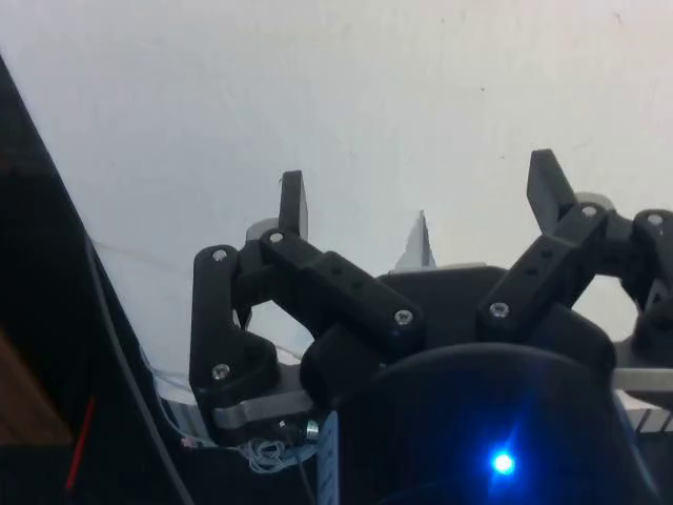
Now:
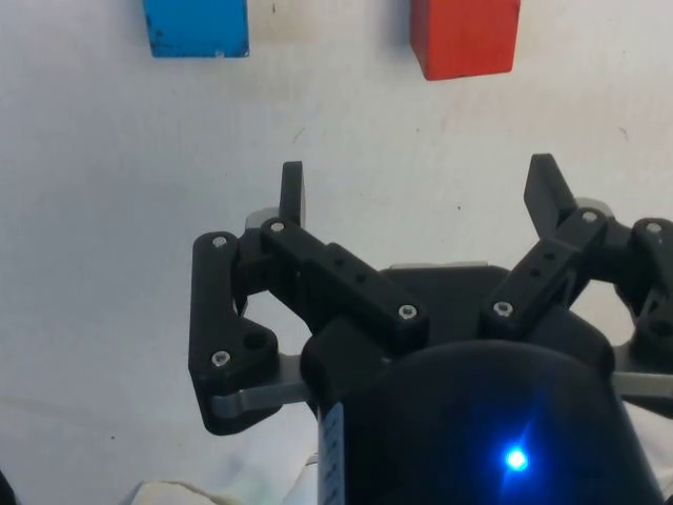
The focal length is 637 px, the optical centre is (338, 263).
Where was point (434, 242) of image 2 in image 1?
[465, 120]
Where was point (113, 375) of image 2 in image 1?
[215, 240]
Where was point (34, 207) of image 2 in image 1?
[155, 96]
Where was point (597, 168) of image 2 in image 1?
[599, 48]
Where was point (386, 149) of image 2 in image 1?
[418, 38]
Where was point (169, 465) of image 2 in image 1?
[260, 325]
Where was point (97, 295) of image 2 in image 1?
[202, 170]
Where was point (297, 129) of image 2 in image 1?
[346, 24]
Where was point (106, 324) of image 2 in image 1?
[209, 196]
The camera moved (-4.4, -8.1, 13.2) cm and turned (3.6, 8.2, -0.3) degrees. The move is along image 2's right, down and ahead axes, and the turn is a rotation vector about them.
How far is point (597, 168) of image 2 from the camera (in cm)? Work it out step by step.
Same point in image 1: (599, 48)
Lens distortion: small
Corrected for the turn = (599, 48) rotated by (-3.6, -8.2, 0.3) degrees = (495, 101)
Parallax in x = 495 - 597 = -102 px
Pixels from centre = 495 - 338 = 157 px
Depth = (focal length × move right - pixels from centre × move ahead) / parallax = (637 × (-4.4) - 157 × 13.2) / (-102) = (-2802.8 - 2072.4) / (-102) = -4875.2 / (-102) = 47.8 cm
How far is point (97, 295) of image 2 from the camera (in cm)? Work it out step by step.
Same point in image 1: (202, 170)
Lens distortion: small
Corrected for the turn = (202, 170) rotated by (-3.6, -8.2, 0.3) degrees = (105, 207)
Parallax in y = 207 - 295 = -88 px
Pixels from centre = 207 - 263 = -56 px
Depth = (focal length × move down - pixels from centre × move ahead) / parallax = (637 × (-8.1) - (-56) × 13.2) / (-88) = (-5159.7 - (-739.2)) / (-88) = -4420.5 / (-88) = 50.2 cm
